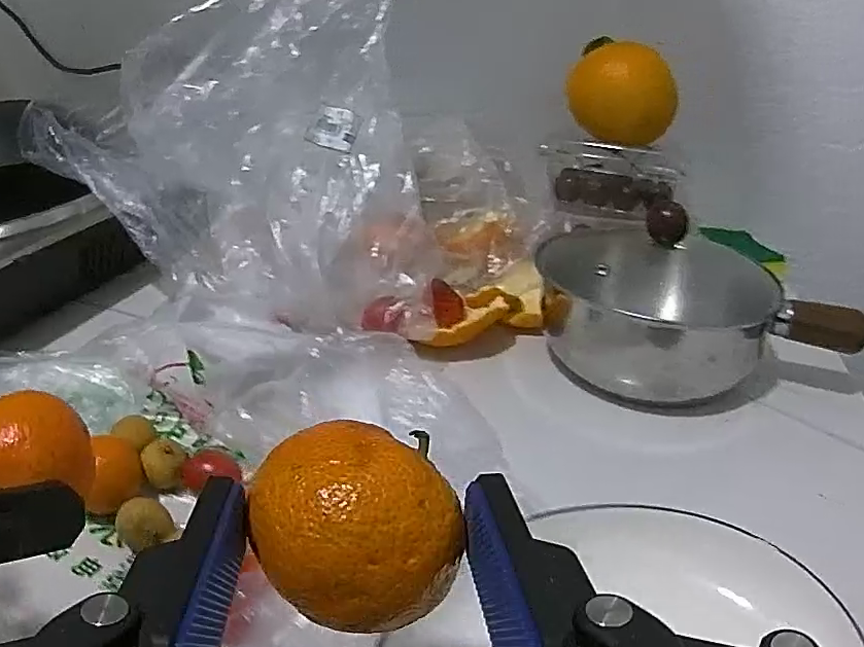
the orange near column 354, row 525 depth from viewpoint	10 centimetres
the orange near column 354, row 525 width across	4 centimetres
the steel pot near column 663, row 325 range from camera	32 centimetres
